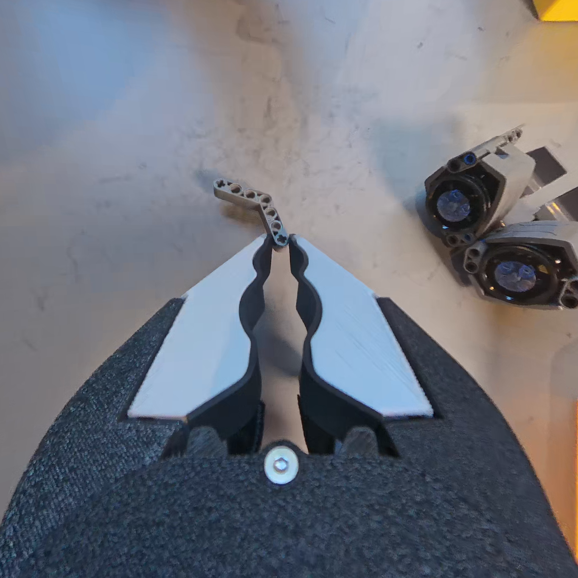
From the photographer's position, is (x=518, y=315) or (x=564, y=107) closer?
(x=518, y=315)

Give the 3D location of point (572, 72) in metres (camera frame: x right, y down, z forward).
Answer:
(0.201, -0.155, 0.207)

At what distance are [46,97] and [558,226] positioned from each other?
0.272 m

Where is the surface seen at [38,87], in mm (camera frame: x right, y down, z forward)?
(-143, -116, 163)

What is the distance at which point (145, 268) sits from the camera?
15.6 centimetres

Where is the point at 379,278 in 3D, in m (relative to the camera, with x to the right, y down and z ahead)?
(0.050, -0.007, 0.169)

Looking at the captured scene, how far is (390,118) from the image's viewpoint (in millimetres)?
186

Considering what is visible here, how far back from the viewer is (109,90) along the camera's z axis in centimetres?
16.8

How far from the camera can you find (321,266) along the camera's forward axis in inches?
4.35

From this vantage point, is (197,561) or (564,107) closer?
(197,561)

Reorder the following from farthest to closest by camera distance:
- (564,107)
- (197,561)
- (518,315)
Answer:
1. (564,107)
2. (518,315)
3. (197,561)

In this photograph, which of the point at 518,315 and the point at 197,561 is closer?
the point at 197,561

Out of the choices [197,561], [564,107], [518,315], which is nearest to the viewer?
[197,561]

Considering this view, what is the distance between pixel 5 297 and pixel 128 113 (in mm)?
116

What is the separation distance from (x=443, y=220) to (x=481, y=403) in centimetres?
11.5

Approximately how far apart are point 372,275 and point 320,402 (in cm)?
10.8

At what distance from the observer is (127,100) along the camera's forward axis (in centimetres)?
16.8

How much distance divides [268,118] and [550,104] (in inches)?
7.65

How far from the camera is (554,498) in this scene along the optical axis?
0.160m

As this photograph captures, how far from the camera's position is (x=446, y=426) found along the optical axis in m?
0.064

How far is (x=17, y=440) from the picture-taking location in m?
0.139

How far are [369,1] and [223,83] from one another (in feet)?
0.405

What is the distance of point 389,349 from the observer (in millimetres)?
80
